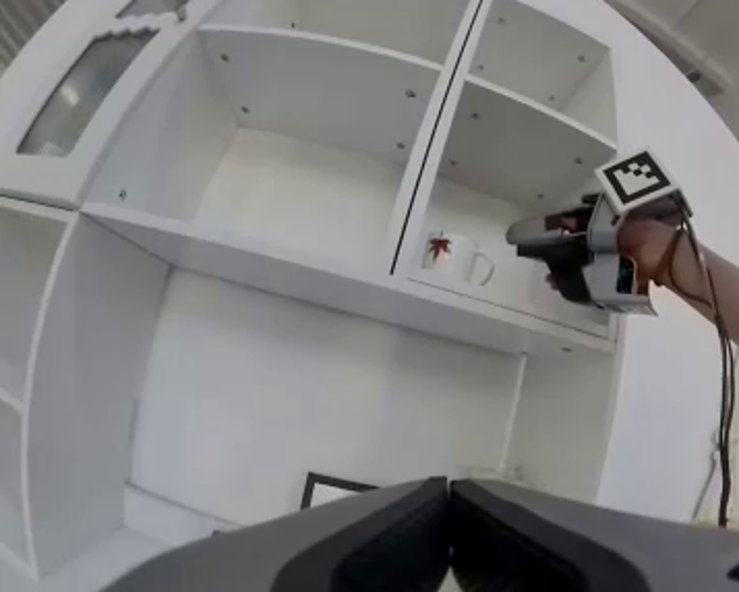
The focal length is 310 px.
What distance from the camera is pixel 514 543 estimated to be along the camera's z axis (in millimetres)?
58

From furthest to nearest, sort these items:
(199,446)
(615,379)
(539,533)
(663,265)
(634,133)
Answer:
(634,133), (199,446), (615,379), (663,265), (539,533)

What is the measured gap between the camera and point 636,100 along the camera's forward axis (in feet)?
2.390

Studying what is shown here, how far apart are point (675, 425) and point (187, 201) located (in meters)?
1.196

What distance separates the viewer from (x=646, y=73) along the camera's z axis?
0.779m

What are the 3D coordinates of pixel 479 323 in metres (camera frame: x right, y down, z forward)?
(0.131, 0.033, 0.358)

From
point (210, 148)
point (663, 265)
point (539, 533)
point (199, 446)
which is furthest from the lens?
point (210, 148)

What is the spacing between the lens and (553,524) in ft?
0.182

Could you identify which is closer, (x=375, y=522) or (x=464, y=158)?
(x=375, y=522)

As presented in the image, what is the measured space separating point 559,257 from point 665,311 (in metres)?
0.578

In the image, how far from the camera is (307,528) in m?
0.068

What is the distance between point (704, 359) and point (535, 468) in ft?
2.219

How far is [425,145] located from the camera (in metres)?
0.350

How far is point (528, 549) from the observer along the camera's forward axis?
53 mm

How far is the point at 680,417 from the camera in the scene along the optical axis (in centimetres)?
49.7

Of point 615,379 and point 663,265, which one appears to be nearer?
point 663,265

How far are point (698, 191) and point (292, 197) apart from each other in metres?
1.216

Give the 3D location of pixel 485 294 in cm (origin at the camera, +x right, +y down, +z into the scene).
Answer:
(12.0, -0.3, 31.0)

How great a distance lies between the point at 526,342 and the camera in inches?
15.05

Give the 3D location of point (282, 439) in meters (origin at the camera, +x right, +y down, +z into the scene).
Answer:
(-0.158, 0.242, 0.513)

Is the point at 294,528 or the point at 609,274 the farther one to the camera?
the point at 609,274

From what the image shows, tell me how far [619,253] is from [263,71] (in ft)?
1.907

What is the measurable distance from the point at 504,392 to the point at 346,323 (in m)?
0.317
